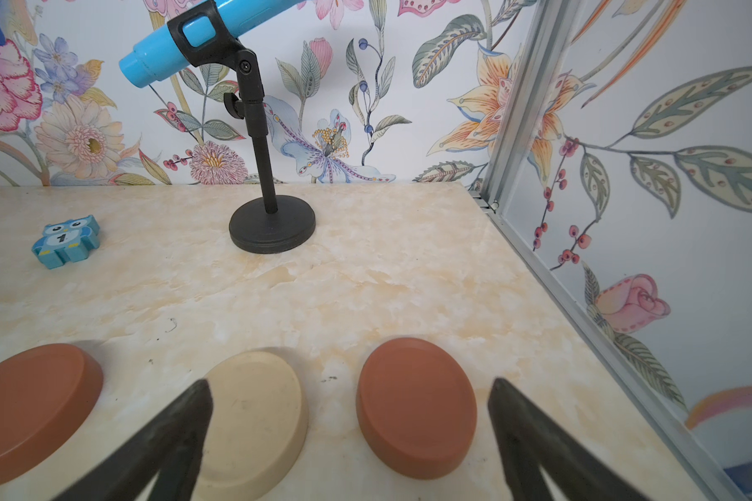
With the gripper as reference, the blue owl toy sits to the left.
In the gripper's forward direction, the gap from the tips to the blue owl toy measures 22 cm.
